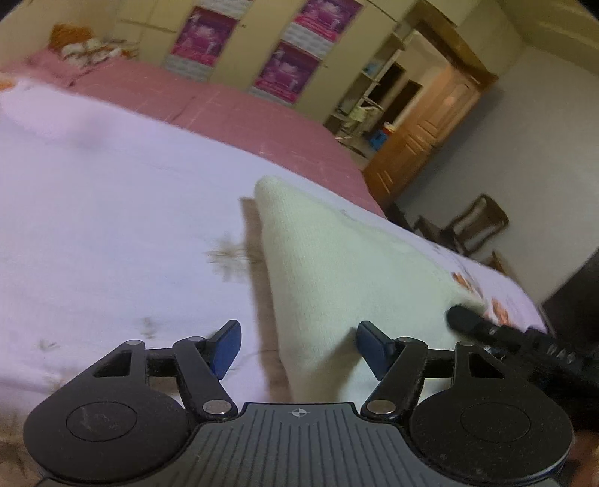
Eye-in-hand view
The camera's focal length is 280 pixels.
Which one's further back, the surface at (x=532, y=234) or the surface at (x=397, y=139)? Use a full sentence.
Seen from the camera, of the surface at (x=532, y=234) and the surface at (x=397, y=139) the further one is the surface at (x=397, y=139).

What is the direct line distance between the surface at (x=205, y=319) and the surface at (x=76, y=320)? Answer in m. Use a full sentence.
Measured point to point, the surface at (x=205, y=319) and the surface at (x=76, y=320) are 0.09 metres apart.

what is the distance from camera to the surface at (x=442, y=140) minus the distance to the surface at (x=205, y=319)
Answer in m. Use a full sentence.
With the surface at (x=205, y=319) set to zero depth, the surface at (x=442, y=140) sits at 2.23 metres.

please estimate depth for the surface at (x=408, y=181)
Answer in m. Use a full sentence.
The surface at (x=408, y=181) lies at roughly 2.75 metres from the camera.

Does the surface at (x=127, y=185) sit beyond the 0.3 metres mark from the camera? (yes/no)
No

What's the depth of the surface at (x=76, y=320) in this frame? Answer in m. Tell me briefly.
The surface at (x=76, y=320) sits 0.12 metres from the camera.

